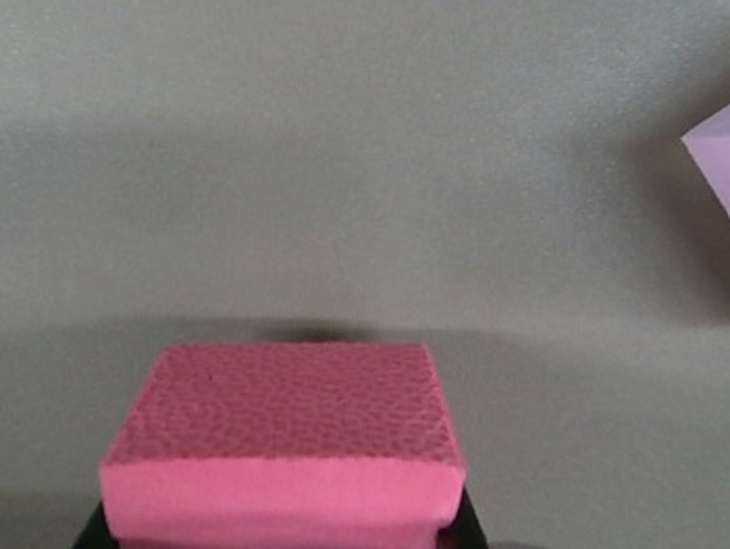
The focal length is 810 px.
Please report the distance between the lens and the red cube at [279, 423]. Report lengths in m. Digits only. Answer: 0.139
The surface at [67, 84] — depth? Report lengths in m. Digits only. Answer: 0.209
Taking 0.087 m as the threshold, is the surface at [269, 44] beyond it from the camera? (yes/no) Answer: Yes
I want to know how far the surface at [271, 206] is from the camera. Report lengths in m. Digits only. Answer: 0.215
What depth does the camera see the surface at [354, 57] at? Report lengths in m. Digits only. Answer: 0.208
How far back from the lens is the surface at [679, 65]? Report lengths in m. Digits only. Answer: 0.207
